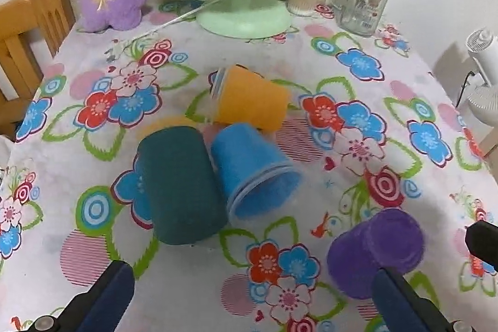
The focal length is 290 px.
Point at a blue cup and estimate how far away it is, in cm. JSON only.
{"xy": [257, 174], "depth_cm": 21.8}
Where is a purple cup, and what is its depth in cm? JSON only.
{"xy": [392, 239], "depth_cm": 19.3}
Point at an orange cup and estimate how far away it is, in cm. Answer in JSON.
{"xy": [244, 96], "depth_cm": 28.5}
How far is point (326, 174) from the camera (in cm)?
31.1
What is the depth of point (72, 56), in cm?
39.6
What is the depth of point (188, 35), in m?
0.434
